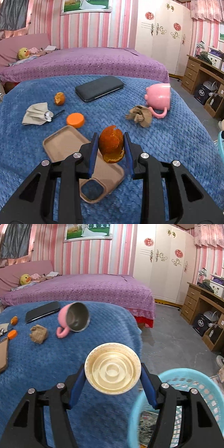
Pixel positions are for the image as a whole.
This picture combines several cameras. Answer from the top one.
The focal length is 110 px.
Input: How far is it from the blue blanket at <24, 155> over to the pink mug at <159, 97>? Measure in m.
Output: 0.333
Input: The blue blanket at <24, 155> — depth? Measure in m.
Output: 0.140
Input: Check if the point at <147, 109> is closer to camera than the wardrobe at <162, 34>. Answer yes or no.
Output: yes
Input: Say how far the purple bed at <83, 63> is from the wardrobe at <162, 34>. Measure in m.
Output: 2.103
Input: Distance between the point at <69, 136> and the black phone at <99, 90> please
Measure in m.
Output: 0.174
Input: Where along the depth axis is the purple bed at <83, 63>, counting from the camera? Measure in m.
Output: 0.858
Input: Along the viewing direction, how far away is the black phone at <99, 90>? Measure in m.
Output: 0.317
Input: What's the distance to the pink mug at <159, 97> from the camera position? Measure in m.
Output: 0.253
